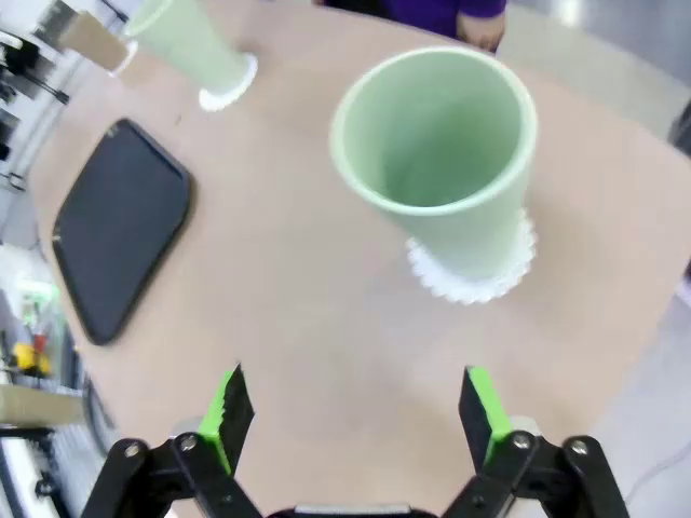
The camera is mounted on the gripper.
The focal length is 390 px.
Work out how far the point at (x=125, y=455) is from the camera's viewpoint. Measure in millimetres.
81
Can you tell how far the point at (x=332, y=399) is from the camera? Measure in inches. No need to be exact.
12
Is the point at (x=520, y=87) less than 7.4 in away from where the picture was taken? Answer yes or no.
yes
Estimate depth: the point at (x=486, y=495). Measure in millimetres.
71
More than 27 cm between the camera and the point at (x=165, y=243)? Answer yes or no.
yes
